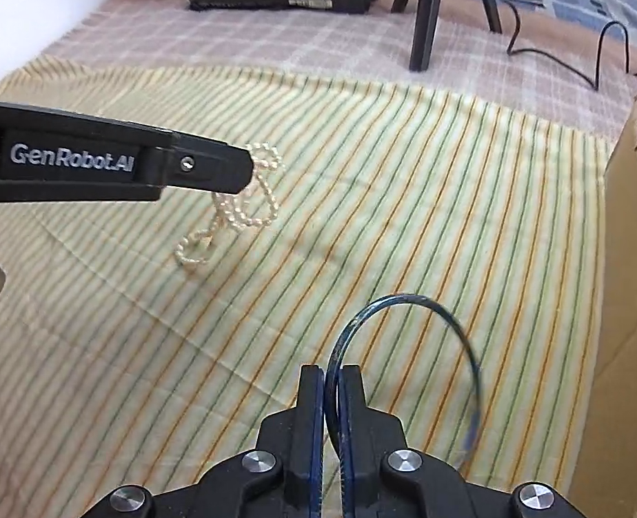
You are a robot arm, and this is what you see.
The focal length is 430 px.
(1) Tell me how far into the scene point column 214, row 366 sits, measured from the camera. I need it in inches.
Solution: Looks like 6.8 in.
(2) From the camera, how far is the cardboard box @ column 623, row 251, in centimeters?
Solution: 15.3 cm.
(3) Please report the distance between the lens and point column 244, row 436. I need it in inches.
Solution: Somewhere near 6.1 in.
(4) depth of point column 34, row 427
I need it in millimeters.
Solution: Somewhere near 158 mm.
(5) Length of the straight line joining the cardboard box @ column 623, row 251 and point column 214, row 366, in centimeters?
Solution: That's roughly 18.7 cm.
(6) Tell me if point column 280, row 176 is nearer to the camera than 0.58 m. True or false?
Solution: True
